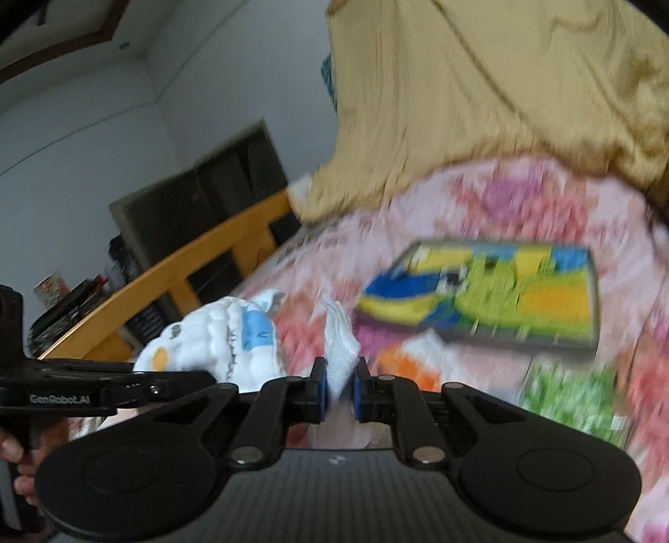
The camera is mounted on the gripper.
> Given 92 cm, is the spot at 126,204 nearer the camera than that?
no
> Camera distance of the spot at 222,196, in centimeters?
Close to 225.8 cm.
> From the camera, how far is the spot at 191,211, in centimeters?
Somewhere near 208.8 cm.
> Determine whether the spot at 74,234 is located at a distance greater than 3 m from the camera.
no
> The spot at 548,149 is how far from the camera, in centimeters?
Close to 52.0 cm.
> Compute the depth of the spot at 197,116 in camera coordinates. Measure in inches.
Close to 71.2 in.
